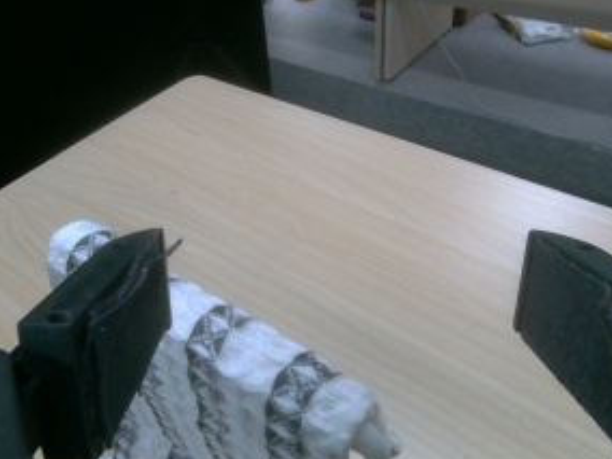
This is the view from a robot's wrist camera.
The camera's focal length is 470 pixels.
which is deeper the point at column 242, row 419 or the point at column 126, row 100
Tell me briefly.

The point at column 126, row 100 is deeper.

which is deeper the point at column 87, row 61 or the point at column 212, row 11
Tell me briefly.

The point at column 212, row 11 is deeper.

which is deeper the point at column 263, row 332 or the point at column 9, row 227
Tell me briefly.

The point at column 9, row 227 is deeper.

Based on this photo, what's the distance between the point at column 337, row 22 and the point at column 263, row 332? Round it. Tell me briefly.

roughly 89 in

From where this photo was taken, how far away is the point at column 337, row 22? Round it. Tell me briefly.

About 86 in.

